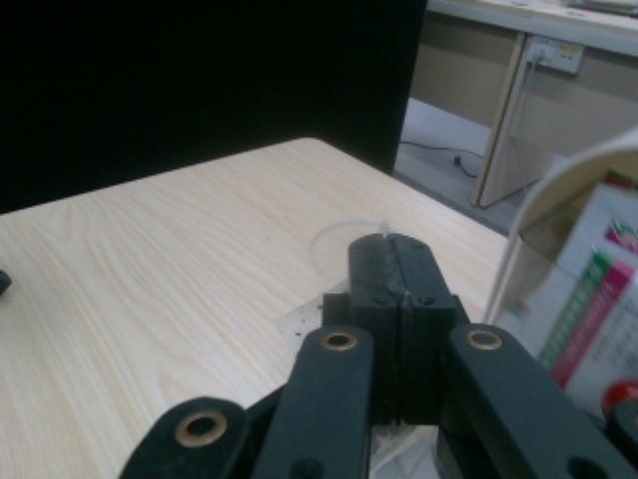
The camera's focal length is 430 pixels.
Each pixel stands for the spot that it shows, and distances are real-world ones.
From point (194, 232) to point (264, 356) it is 176 millimetres.
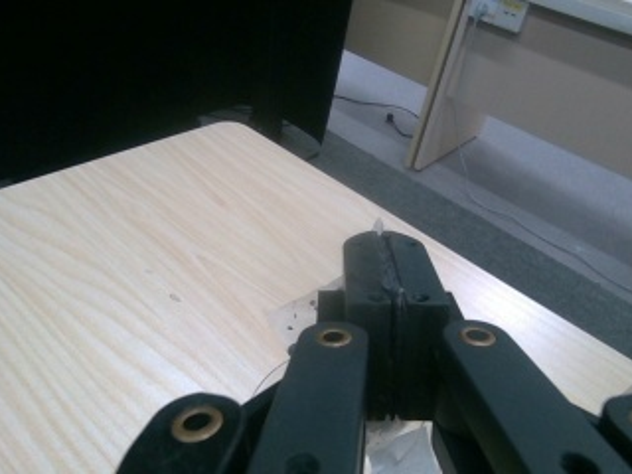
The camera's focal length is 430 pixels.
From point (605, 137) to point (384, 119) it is 1011 millimetres.
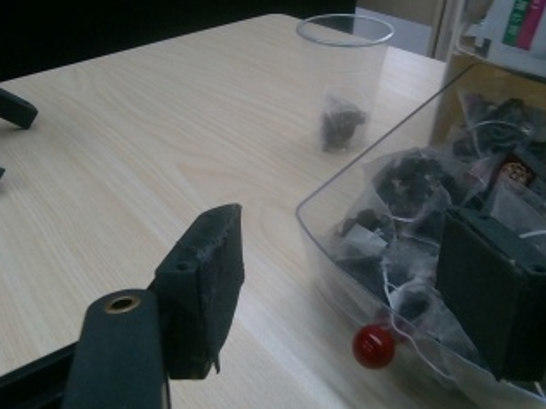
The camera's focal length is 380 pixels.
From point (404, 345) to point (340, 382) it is 43 millimetres.
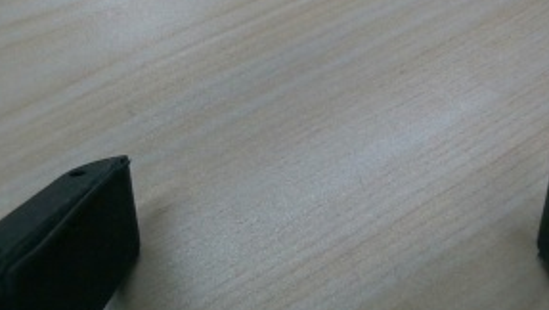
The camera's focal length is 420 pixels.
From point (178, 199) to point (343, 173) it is 42 millimetres.
